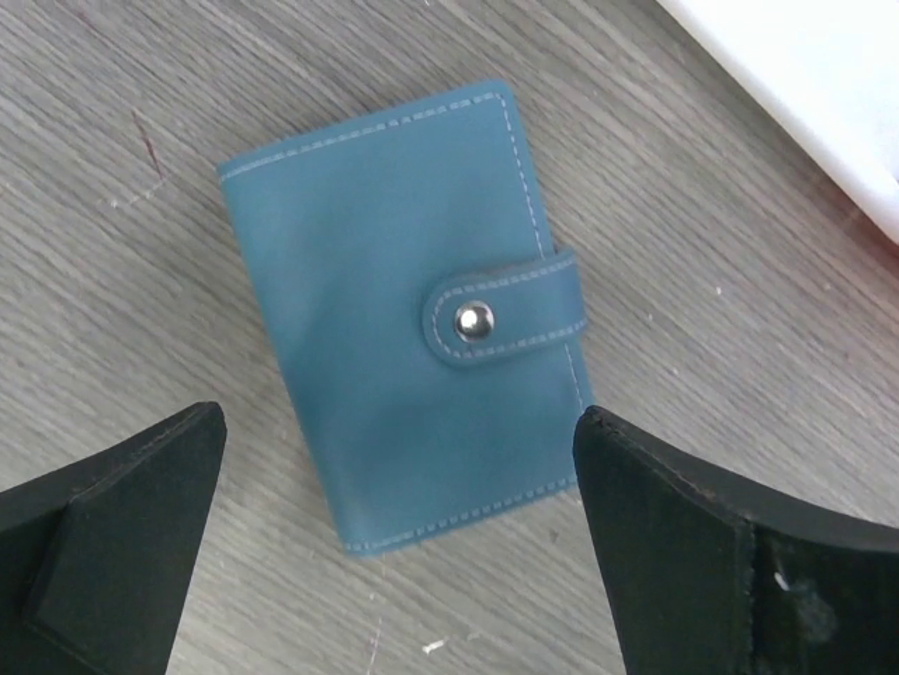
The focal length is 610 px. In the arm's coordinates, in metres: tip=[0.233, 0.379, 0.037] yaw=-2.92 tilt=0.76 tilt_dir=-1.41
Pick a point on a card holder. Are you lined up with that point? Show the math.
Card holder: pixel (408, 317)
Where the gripper would land, going straight down: (393, 418)
Gap right in the image ~ 0.004 m
Gap up in the image ~ 0.025 m
Image right, in the arm's axes = (cos(yaw), sin(yaw)) = (cos(-2.92), sin(-2.92)) = (-0.976, -0.220)
Image up, in the arm's axes = (-sin(yaw), cos(yaw)) = (0.220, -0.976)
Move = gap right * image right + gap up * image up = 0.004 * (-0.976, -0.220) + 0.025 * (0.220, -0.976) = (0.002, -0.025) m
Goal = tip + move = (0.233, 0.379) + (0.002, -0.025) = (0.235, 0.354) m
Distance to move = sqrt(0.002**2 + (-0.025)**2) = 0.025 m
Lined up (within 0.02 m)? 0.025 >= 0.02, so no
